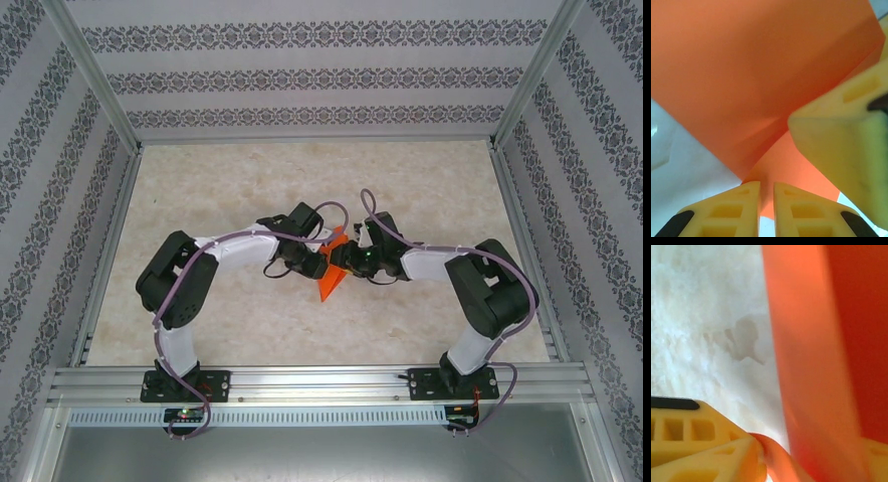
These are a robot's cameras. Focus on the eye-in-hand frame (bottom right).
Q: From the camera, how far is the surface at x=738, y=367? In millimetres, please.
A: 178 mm
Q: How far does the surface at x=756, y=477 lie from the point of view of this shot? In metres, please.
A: 0.096 m
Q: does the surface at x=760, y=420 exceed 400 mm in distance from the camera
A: No
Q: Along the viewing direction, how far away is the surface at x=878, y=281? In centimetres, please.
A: 8.8 cm
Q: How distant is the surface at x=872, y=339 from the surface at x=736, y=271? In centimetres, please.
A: 9.8 cm
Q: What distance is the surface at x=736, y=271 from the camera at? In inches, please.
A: 6.3 in
